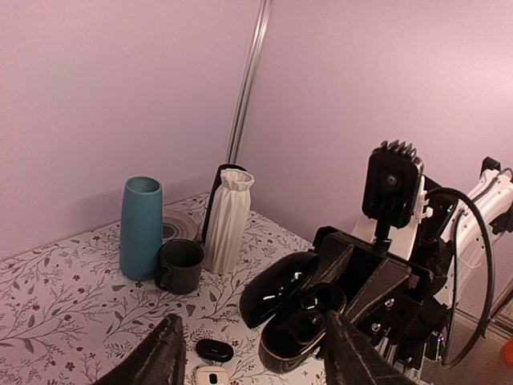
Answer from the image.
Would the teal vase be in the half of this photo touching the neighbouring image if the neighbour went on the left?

yes

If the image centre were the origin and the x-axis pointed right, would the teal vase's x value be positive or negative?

negative

